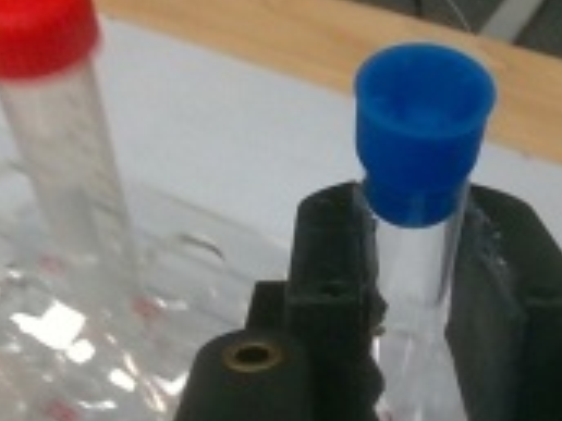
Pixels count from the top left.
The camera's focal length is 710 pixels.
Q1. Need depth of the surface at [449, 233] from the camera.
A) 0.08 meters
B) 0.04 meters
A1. A

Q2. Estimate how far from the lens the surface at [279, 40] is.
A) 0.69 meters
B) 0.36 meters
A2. B

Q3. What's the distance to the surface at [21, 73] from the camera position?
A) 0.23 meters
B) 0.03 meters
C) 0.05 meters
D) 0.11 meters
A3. D

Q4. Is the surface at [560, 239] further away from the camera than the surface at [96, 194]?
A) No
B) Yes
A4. B

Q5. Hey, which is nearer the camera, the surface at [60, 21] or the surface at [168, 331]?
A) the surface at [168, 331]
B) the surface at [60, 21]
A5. B

